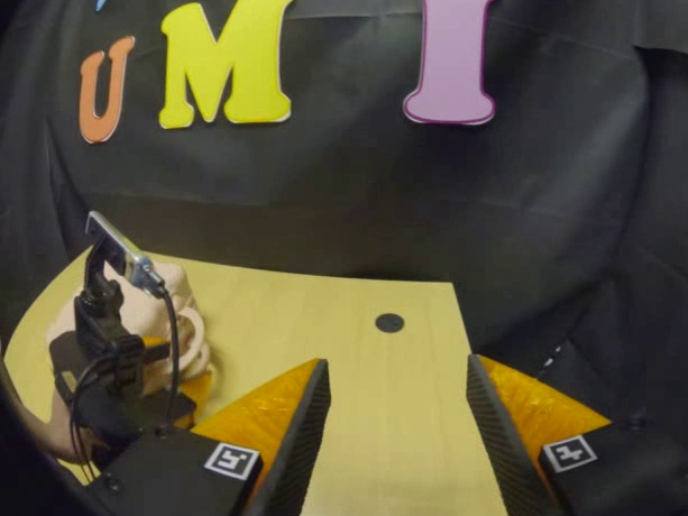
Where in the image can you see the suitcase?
(191, 293)

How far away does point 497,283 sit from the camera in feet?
2.66

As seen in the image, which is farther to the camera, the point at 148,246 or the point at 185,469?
the point at 148,246

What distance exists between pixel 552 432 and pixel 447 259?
728 millimetres

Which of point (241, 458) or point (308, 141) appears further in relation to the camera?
point (308, 141)

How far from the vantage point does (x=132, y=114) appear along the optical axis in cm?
69.1

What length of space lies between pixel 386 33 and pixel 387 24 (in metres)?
0.02

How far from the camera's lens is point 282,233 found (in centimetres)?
80.4

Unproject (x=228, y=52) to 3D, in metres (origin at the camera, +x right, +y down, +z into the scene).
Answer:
(-0.251, -0.468, 0.616)

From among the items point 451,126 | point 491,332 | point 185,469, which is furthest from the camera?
point 491,332

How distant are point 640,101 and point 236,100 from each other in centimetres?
88.4

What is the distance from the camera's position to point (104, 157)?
0.70 metres

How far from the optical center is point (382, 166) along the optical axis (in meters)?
0.70

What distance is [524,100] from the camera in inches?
23.36

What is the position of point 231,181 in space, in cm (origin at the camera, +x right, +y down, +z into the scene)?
(-24.6, -18.6, 75.6)

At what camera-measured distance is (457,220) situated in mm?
741

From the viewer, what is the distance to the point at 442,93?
1.974 feet

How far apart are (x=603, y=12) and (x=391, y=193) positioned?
2.225 ft
